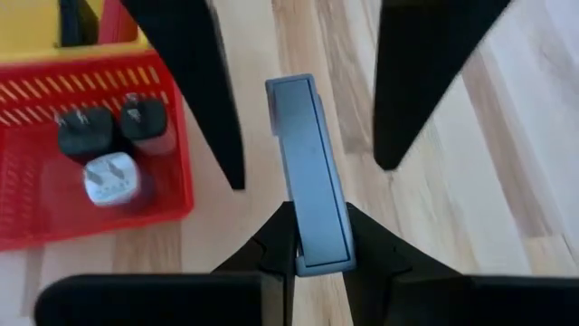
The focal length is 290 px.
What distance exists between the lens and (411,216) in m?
0.232

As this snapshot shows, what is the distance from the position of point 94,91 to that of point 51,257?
0.117m

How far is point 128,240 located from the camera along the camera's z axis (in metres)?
0.205

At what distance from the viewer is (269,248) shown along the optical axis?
0.070 metres

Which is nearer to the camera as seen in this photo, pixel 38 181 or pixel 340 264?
pixel 340 264

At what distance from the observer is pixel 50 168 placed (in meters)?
0.214

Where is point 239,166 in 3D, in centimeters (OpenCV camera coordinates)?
(-1.5, 0.0, 8.7)

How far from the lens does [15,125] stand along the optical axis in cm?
21.6

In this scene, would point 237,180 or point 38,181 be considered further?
point 38,181

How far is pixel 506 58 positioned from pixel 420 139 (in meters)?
0.143

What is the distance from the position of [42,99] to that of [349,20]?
0.875 feet

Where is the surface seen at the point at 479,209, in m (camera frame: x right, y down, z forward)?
(0.155, 0.036, 0.240)

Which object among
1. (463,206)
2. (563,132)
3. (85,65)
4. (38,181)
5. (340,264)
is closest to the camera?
(340,264)

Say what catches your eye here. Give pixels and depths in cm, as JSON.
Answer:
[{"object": "blue-grey bar", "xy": [308, 172], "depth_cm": 8.2}]

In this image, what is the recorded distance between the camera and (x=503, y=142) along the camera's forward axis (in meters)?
0.263

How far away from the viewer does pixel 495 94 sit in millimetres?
281

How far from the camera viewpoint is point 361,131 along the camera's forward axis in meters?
0.253

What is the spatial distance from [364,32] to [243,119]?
0.497ft
